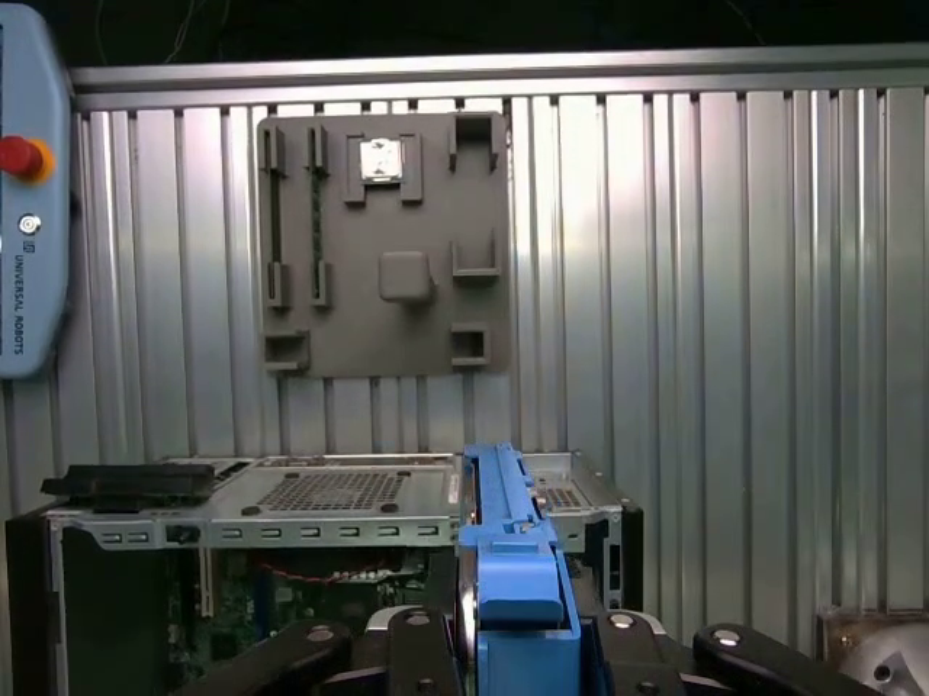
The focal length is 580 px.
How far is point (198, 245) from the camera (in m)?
0.487
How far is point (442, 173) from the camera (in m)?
0.477
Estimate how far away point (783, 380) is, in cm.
49.1
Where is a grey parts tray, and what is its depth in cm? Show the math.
Position in the image: (385, 209)
Endpoints: (381, 116), (388, 376)
Apparent span = √((388 - 381)² + (376 - 116)²) = 260 px
Actual span ≈ 21.6 cm
Distance = focal length · actual span / apparent span = 580 · 21.6 / 260 = 48.2 cm
